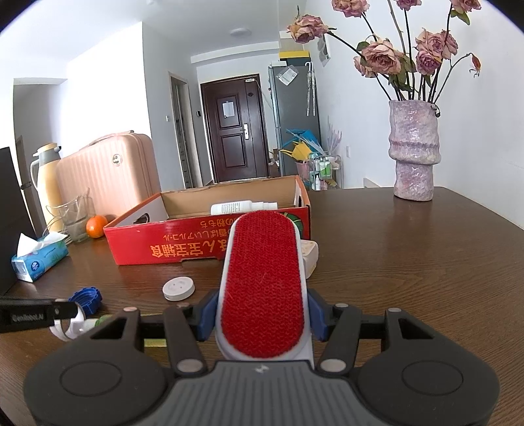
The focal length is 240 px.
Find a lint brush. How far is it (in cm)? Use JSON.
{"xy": [264, 282], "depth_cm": 13.5}
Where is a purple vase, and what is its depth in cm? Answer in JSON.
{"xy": [414, 154], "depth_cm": 45.2}
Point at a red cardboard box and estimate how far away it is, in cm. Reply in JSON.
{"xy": [210, 242], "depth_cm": 33.7}
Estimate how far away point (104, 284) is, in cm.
31.9
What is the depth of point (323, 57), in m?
1.795
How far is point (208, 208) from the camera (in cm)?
55.4
